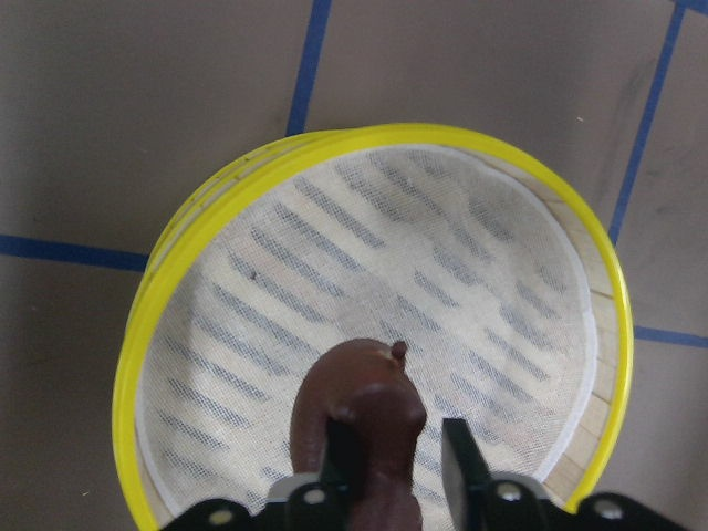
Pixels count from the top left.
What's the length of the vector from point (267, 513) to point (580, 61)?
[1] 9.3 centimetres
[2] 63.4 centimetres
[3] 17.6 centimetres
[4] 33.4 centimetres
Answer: [4] 33.4 centimetres
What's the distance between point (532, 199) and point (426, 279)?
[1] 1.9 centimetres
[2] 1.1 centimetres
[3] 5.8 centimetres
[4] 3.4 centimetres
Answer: [3] 5.8 centimetres
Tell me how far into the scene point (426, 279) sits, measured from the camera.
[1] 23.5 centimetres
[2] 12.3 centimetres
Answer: [1] 23.5 centimetres
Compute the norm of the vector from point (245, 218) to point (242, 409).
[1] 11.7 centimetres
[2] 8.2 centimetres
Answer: [2] 8.2 centimetres
